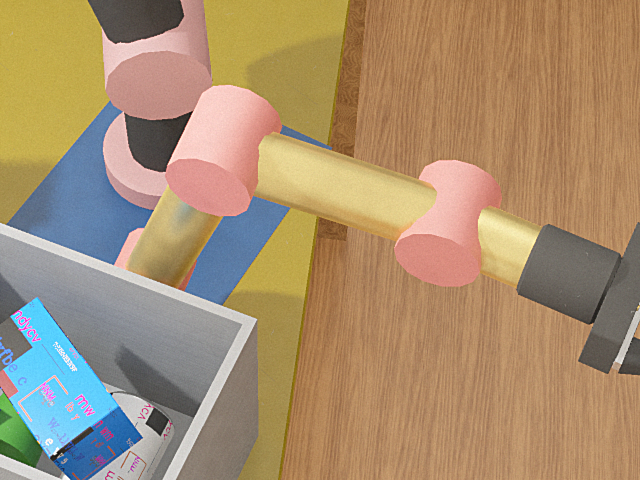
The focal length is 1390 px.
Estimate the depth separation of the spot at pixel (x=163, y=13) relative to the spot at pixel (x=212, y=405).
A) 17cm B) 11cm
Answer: A
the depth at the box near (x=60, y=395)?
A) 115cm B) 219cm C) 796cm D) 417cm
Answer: A
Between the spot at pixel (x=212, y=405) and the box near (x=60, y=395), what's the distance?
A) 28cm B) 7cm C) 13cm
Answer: C
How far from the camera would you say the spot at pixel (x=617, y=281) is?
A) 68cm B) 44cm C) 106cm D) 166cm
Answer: C
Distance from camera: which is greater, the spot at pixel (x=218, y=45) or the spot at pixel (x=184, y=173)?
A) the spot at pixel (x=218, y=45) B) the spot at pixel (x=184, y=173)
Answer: A
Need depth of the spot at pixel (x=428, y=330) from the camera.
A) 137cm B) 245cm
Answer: B
